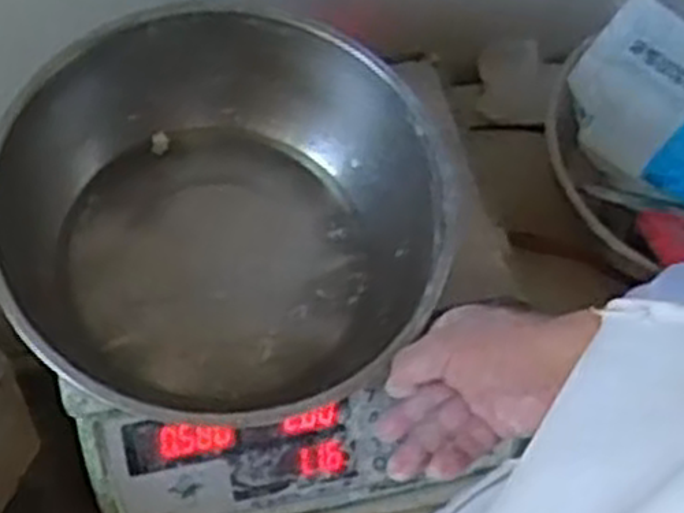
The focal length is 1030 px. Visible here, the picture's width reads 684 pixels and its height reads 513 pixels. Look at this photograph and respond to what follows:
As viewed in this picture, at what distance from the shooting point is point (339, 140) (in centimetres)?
74.6

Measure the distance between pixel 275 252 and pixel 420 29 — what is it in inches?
11.69

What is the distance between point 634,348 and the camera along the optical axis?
0.34 m

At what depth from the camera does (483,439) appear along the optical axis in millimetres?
581

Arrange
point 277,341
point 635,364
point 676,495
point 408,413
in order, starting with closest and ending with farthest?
point 676,495 → point 635,364 → point 408,413 → point 277,341

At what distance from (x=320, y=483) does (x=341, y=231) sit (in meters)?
0.18

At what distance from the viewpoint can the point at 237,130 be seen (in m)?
0.76

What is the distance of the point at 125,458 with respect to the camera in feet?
2.29

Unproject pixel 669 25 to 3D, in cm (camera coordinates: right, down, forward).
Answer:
(25.3, -17.9, 84.9)

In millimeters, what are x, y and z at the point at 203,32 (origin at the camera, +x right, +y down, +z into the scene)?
(-95, -153, 711)

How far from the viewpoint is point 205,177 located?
0.75 m

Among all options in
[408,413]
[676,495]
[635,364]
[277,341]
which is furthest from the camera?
[277,341]

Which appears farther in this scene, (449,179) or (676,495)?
(449,179)

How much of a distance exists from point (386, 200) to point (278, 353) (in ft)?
0.44

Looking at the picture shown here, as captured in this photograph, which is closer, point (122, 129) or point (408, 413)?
point (408, 413)

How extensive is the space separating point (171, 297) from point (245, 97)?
0.16 metres

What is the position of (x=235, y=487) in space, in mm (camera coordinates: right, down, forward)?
(-75, 165, 724)

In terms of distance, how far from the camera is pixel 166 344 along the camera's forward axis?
27.31 inches

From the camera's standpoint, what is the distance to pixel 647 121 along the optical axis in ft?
2.88

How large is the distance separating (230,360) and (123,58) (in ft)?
0.72

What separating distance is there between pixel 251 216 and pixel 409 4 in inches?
10.61

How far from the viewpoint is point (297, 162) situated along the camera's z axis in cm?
76.7

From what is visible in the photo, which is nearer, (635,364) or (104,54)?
(635,364)
